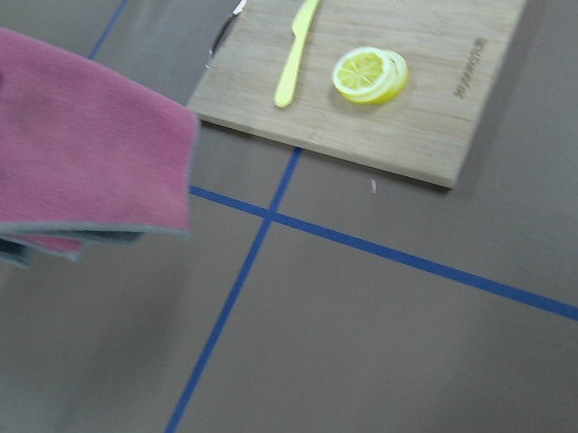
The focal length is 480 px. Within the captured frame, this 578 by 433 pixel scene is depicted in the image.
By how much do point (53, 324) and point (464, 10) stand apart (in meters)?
0.570

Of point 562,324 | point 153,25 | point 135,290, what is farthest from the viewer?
point 153,25

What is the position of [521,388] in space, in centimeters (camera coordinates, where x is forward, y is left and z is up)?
(36.4, -17.7, -13.1)

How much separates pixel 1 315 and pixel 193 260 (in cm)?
27.1

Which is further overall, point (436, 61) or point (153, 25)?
point (153, 25)

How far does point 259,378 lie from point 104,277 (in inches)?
9.03

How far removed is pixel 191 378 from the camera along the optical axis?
46.4 cm

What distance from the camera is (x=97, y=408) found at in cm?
48.9

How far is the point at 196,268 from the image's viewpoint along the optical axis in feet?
1.671

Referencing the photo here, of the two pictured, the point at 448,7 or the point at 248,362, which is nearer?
the point at 248,362

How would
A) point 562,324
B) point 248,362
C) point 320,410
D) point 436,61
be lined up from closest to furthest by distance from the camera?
1. point 562,324
2. point 320,410
3. point 248,362
4. point 436,61

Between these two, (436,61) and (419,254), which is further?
(436,61)

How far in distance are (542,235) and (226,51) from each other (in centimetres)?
41.5

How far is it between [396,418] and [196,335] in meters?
0.207

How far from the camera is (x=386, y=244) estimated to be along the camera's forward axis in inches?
17.50

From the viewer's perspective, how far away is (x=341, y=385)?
1.353 feet

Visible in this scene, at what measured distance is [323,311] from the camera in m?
0.442

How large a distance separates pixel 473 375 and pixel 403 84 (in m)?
0.280

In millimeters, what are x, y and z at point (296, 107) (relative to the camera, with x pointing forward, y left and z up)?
(523, -8, 120)

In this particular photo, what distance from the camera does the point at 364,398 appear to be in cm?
40.2

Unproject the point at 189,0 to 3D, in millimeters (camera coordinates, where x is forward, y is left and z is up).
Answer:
(684, 143, 312)

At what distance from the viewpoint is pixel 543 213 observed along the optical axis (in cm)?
40.6

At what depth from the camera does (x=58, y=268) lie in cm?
58.1
